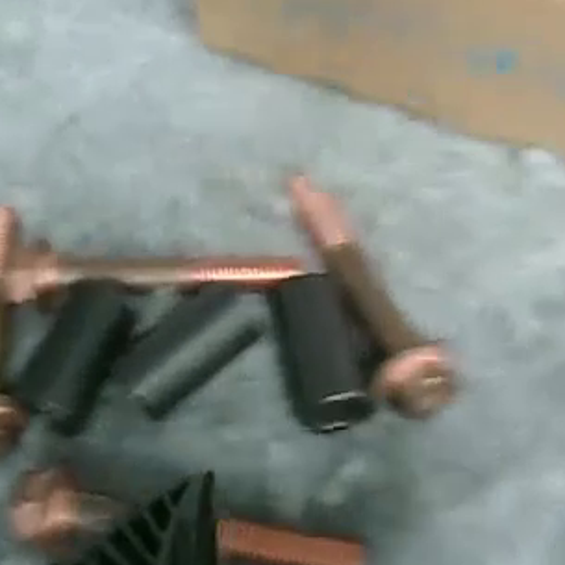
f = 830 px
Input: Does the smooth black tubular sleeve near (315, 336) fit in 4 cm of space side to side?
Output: Yes
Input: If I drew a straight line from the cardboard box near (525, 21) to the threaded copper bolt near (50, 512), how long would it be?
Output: 15.4 cm
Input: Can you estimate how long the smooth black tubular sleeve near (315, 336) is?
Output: 3.8 cm
